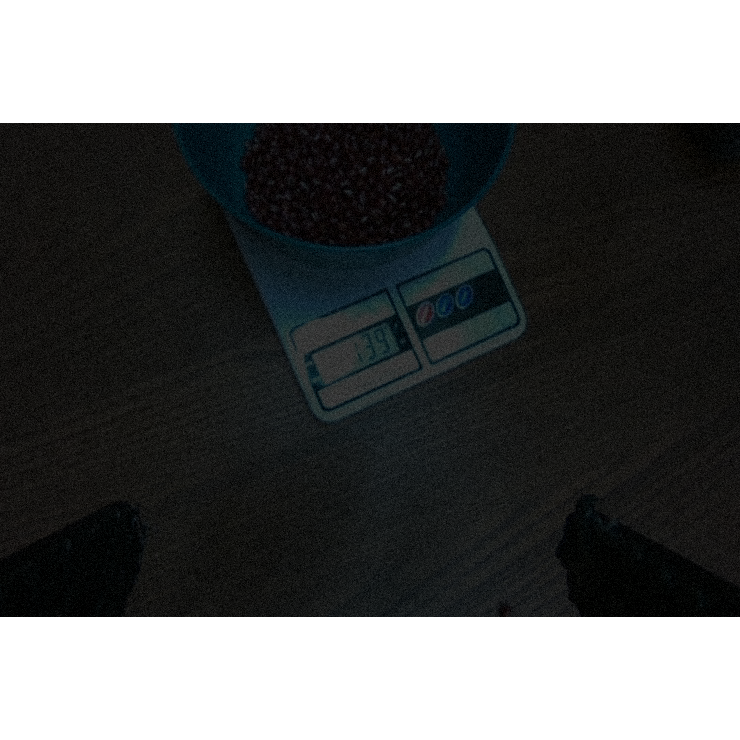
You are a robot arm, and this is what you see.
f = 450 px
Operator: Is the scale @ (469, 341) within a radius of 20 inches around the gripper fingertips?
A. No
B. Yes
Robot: B
